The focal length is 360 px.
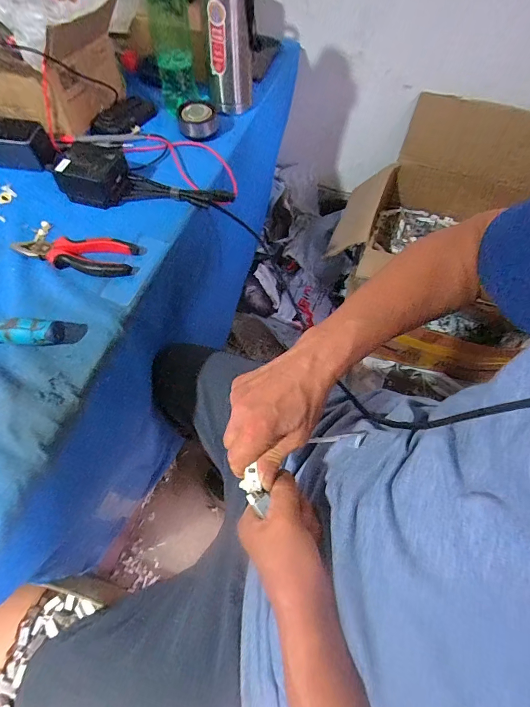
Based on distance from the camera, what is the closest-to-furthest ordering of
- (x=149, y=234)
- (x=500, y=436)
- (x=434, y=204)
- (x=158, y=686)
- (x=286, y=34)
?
(x=500, y=436), (x=158, y=686), (x=149, y=234), (x=286, y=34), (x=434, y=204)

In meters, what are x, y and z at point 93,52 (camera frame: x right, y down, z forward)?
(-0.259, -0.458, 0.553)

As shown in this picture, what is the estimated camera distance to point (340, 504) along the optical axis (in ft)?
1.029

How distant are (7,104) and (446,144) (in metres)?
0.857

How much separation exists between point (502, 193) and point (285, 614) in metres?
1.040

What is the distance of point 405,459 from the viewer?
12.14 inches

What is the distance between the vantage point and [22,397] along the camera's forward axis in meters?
0.378

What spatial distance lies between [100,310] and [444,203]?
2.970ft

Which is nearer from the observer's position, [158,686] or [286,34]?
[158,686]

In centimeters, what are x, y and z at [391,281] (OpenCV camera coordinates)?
(11.9, -6.8, 33.6)

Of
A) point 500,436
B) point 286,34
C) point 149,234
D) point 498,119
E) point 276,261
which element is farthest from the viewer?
point 276,261

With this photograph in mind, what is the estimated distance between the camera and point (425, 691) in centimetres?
21.4

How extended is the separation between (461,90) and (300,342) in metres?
1.160

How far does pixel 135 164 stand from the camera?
567 millimetres

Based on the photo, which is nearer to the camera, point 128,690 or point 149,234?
point 128,690

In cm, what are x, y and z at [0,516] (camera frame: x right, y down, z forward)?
(-24.4, 15.1, 33.6)

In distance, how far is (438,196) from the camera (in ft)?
3.035

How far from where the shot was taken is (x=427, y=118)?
0.749 m

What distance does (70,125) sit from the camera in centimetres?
58.6

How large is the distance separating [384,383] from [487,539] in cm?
89.4

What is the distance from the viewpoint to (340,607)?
0.269 m

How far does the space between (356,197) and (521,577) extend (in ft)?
3.229

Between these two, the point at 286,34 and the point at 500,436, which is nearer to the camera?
the point at 500,436
